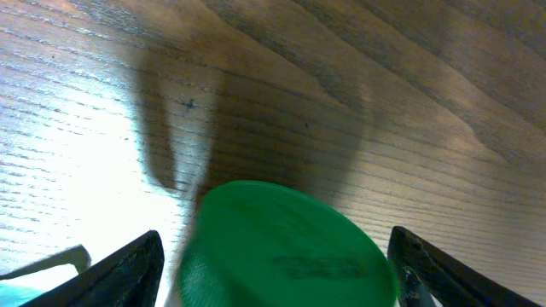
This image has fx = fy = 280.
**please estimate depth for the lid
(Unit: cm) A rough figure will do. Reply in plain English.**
Looks like 8 cm.

